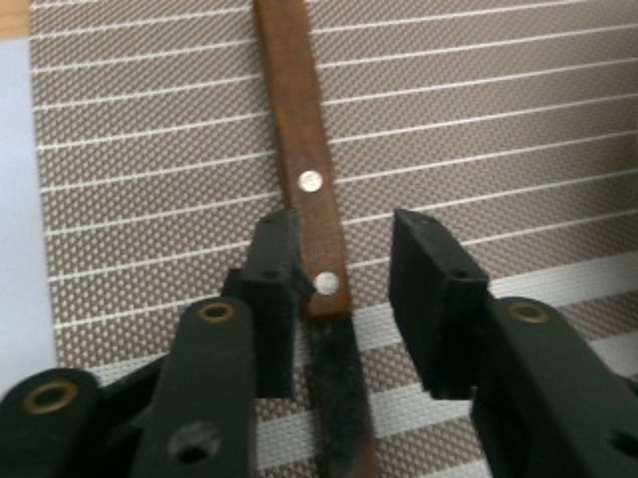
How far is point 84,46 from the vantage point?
131mm

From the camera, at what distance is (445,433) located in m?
0.116

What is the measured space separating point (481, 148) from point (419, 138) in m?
0.020

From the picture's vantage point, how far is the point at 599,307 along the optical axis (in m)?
0.128

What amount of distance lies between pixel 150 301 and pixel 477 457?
3.81 inches

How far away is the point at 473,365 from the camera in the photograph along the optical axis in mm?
77

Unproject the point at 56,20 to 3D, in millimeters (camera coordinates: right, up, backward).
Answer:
(-83, 69, -132)

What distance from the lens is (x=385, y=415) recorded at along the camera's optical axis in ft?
0.379

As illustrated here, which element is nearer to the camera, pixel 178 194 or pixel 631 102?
pixel 178 194

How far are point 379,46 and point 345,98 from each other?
22 mm

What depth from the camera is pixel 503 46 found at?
0.146 m

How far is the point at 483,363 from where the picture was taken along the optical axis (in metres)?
0.073

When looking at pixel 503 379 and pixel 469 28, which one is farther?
pixel 469 28

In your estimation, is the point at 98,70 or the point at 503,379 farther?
the point at 98,70

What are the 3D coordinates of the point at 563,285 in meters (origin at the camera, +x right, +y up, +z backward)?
(0.071, -0.014, -0.129)

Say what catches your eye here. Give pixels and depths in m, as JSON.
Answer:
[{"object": "knife", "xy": [302, 150], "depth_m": 0.117}]

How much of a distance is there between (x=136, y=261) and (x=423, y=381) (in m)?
0.082

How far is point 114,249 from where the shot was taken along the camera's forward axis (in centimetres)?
11.8
